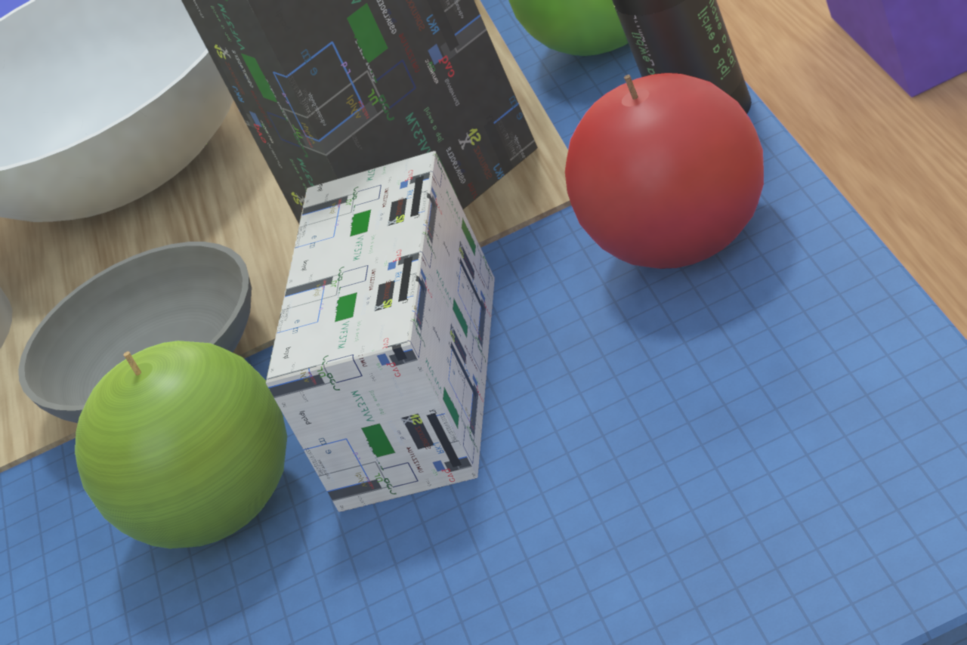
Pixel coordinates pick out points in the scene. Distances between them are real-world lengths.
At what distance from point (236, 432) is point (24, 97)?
1.374 ft

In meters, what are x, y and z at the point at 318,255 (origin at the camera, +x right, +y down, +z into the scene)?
(-0.066, -0.027, 0.850)

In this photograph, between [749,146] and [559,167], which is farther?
[559,167]

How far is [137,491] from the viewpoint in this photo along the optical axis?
80.6 centimetres

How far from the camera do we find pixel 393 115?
0.927 m

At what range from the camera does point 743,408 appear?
0.794 metres

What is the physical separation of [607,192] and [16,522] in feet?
0.961

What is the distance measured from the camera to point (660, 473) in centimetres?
78.3

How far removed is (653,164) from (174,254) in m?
0.258

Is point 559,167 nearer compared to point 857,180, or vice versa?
point 559,167

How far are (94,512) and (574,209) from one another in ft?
0.783

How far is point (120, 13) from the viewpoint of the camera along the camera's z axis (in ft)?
3.828

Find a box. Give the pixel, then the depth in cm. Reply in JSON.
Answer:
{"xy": [385, 334], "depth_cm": 78.9}

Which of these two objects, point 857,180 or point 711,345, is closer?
point 711,345

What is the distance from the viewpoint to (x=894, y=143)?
94.44 inches

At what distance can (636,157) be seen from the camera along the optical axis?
2.723ft

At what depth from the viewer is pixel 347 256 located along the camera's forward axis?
2.759 ft

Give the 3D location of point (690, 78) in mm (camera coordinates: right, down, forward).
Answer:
(83, -98, 855)
